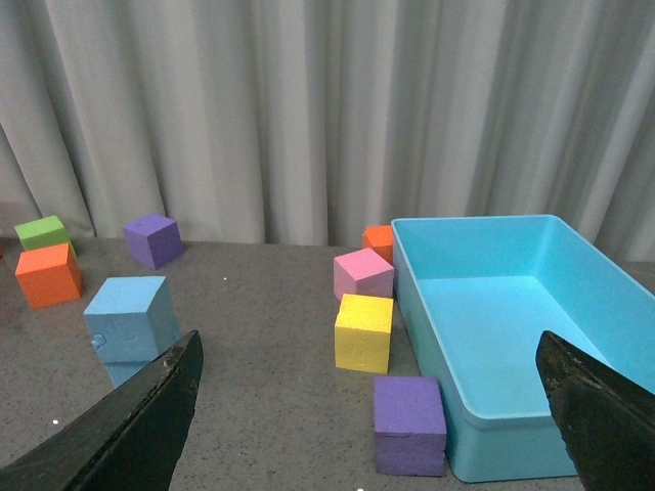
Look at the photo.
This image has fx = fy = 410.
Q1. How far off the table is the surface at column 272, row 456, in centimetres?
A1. 0.0

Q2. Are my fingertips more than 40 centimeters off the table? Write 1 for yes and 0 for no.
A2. 0

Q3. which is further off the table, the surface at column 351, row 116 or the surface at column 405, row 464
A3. surface at column 351, row 116

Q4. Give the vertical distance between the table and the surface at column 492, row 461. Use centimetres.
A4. 3.7

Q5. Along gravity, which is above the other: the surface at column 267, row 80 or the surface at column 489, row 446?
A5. surface at column 267, row 80

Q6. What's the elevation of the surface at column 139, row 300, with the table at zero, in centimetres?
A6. 11.3

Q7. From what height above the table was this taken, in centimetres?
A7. 35.2

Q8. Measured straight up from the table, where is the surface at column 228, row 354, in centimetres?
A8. 0.0

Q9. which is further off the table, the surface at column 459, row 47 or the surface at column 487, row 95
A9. surface at column 459, row 47

